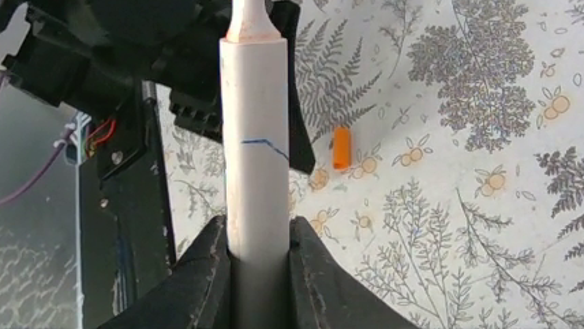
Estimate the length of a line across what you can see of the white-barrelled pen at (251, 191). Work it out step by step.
True size ≈ 1.1 cm
Endpoints: (227, 192), (287, 191)
Size in the image = √((287 - 227)² + (192 - 191)²) = 60 px
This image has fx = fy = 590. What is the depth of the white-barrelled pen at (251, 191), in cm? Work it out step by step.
Depth = focal length × true size / size in the image = 590 × 1.1 / 60 = 10.8 cm
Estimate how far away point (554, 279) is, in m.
0.321
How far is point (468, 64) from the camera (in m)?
0.409
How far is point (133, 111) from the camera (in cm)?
64.9
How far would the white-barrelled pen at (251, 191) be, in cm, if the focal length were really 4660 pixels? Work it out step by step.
Depth = focal length × true size / size in the image = 4660 × 1.1 / 60 = 85.4 cm
